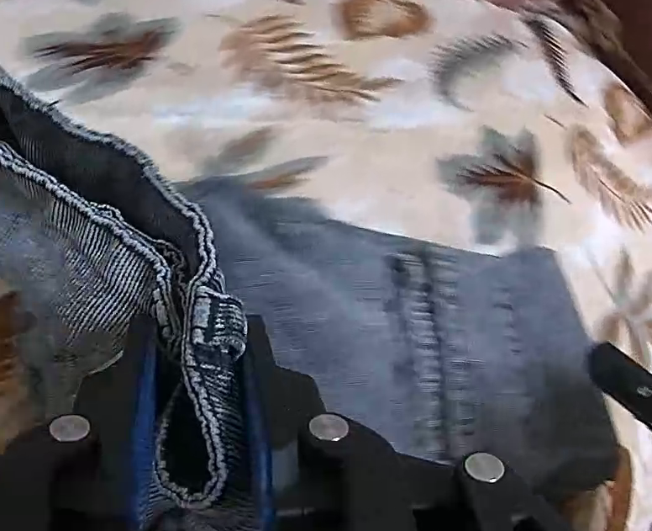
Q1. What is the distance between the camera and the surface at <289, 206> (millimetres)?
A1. around 361 mm

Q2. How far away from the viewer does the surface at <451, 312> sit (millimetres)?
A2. around 333 mm

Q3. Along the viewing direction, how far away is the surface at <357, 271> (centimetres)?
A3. around 33.8 cm

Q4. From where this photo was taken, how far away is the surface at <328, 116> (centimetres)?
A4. around 43.5 cm

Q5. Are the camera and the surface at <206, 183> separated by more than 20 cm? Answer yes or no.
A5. yes

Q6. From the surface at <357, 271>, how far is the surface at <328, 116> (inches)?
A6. around 6.5 in

